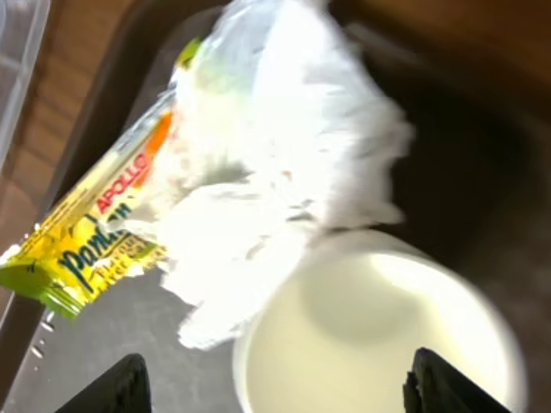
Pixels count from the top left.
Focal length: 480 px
the surface at (113, 40) depth (from camera): 21cm
distance the surface at (44, 59) to the surface at (150, 19): 6cm
d(the surface at (30, 162), the surface at (46, 193)): 2cm
distance between the surface at (190, 344) and the surface at (41, 269): 7cm
